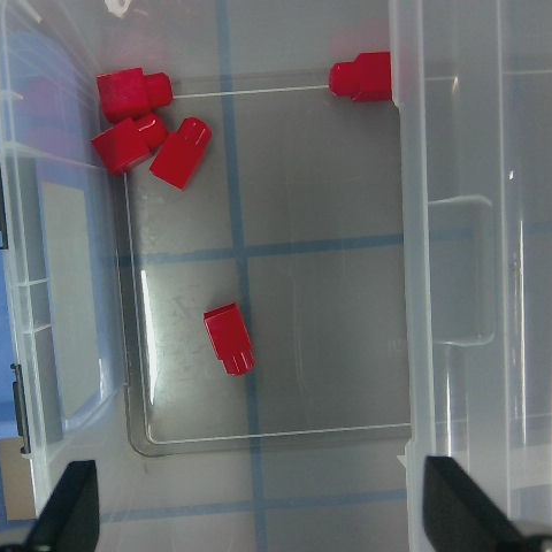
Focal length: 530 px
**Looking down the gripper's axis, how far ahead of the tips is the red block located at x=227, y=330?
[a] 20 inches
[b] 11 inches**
[b]

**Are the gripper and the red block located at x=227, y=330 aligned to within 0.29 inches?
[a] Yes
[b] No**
[b]

